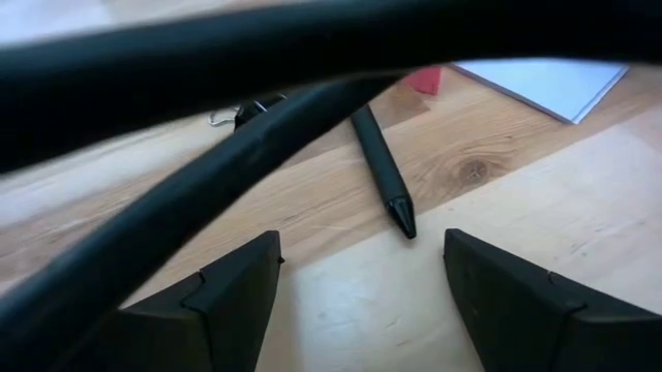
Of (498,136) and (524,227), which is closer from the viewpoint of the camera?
(524,227)

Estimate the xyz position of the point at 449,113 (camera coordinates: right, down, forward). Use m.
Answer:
(0.046, -0.030, 0.132)

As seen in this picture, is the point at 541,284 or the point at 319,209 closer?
the point at 541,284

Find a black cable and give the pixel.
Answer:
(208,196)

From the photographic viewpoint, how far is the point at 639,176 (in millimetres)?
107

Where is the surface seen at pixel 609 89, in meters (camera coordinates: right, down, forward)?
(0.106, -0.039, 0.127)

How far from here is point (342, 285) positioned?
0.329ft

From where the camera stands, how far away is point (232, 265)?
0.260 ft

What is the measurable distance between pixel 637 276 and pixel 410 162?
72 millimetres

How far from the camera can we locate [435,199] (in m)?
0.112

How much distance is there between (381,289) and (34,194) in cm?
14.7

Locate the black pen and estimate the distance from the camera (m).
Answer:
(383,176), 0.115 m

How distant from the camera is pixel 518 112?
0.128 meters

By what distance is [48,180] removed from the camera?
0.141m

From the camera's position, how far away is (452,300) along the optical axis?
0.308 ft

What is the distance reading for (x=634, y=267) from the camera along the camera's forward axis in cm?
9.2

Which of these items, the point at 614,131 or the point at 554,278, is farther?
the point at 614,131

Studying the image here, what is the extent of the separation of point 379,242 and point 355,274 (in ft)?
0.042

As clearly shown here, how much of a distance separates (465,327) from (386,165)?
0.056 meters
